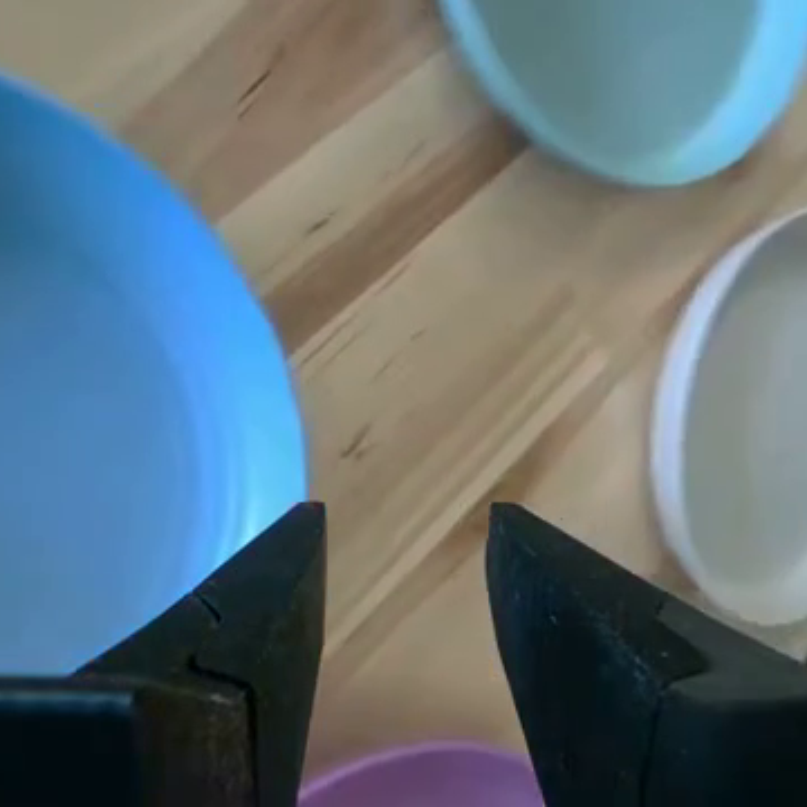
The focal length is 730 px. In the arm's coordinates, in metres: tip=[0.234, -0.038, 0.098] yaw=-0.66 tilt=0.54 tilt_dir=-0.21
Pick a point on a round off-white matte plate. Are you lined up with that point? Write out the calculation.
Round off-white matte plate: pixel (790, 400)
Where the gripper would land: (203, 434)
Error right in the image: about 0.284 m
Error up in the image: about -0.007 m, ignoring height (the point only appears above the landing spot because of the viewpoint)
Image right, in the arm's axes = (cos(yaw), sin(yaw)) = (cos(-0.66), sin(-0.66)) = (0.790, -0.613)
Image up, in the arm's axes = (-sin(yaw), cos(yaw)) = (0.613, 0.790)
Move = error right * image right + error up * image up = 0.284 * (0.790, -0.613) + (-0.007) * (0.613, 0.790) = (0.220, -0.180) m
Goal = tip + move = (0.234, -0.038) + (0.220, -0.180) = (0.454, -0.218) m
Length of the move = sqrt(0.220^2 + (-0.180)^2) = 0.284 m
Lined up (within 0.02 m)? 0.284 >= 0.02, so no
